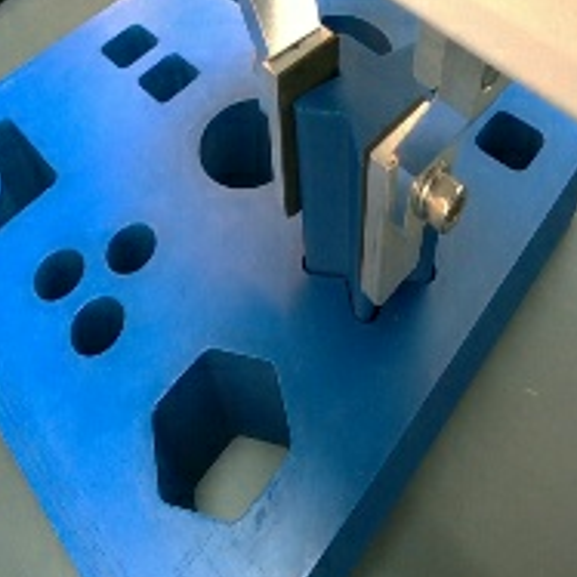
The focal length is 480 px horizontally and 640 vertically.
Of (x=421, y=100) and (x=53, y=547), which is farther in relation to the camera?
(x=53, y=547)

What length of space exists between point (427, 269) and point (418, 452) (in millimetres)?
50

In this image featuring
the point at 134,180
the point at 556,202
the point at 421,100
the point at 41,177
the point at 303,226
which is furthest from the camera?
the point at 41,177

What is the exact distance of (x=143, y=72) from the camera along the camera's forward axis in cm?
23.1

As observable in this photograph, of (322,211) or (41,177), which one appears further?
(41,177)

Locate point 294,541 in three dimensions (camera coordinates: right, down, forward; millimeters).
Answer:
(2, 52, 128)

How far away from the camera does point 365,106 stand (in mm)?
129

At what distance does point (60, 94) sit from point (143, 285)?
0.321 ft

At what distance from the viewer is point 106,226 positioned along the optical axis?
192 millimetres

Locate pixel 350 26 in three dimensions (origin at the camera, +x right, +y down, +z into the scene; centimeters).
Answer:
(3.0, -9.5, 23.4)

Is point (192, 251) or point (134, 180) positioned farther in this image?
point (134, 180)

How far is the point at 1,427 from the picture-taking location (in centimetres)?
15.5

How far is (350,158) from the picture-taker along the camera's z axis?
13.2 cm

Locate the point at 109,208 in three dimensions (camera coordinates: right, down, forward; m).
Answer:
(-0.070, -0.024, 0.196)

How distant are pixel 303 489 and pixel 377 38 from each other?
16.6 centimetres

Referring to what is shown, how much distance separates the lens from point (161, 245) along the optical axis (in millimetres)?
185

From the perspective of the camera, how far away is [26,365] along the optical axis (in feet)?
0.541

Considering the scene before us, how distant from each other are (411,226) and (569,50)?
6.3cm

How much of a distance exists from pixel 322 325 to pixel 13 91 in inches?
6.80

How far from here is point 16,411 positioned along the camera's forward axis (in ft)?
0.515

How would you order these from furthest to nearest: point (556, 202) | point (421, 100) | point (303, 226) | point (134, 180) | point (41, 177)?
point (41, 177) → point (134, 180) → point (556, 202) → point (303, 226) → point (421, 100)

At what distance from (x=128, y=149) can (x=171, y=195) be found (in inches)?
1.23

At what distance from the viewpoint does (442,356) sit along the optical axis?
0.493 feet
